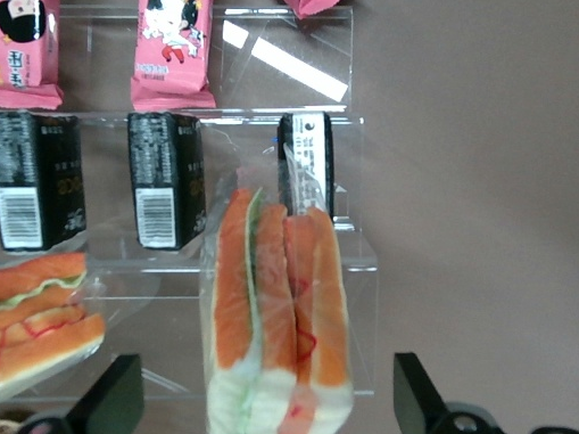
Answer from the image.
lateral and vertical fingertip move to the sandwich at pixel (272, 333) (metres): 0.001 right, then 0.017 up
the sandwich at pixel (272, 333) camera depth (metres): 0.136
